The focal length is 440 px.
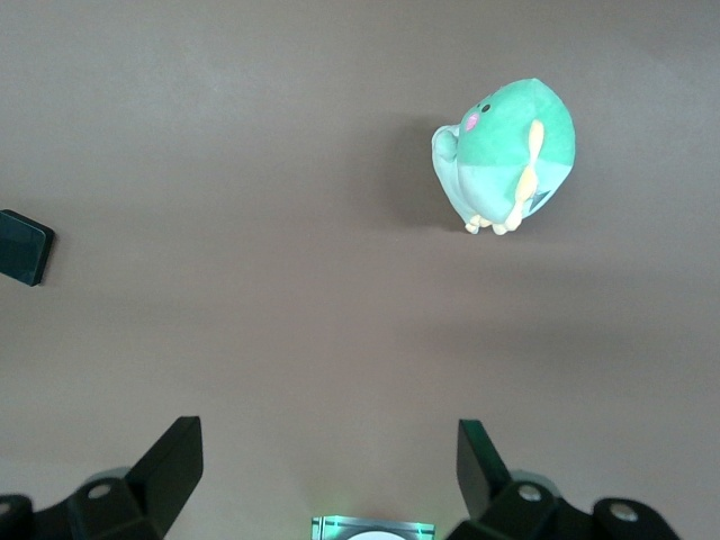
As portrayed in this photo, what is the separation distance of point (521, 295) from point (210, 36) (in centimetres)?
50.8

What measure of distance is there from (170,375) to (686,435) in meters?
0.749

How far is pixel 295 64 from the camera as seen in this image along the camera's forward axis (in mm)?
523

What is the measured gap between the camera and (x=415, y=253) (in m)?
0.574

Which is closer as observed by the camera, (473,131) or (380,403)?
(473,131)

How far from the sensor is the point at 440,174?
503mm

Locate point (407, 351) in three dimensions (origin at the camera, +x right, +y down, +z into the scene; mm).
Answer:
(62, 111, 605)

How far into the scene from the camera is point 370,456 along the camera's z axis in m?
0.647

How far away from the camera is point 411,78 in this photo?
20.59 inches

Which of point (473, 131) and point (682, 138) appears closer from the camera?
point (473, 131)

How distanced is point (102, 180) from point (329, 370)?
39.3 centimetres

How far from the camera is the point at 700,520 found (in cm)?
65.2

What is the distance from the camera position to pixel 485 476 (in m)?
0.114

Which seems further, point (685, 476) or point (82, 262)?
point (685, 476)

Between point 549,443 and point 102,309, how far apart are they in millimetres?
668

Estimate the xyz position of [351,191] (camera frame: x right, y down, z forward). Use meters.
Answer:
(-0.014, -0.102, 0.557)

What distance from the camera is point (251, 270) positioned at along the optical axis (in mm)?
586
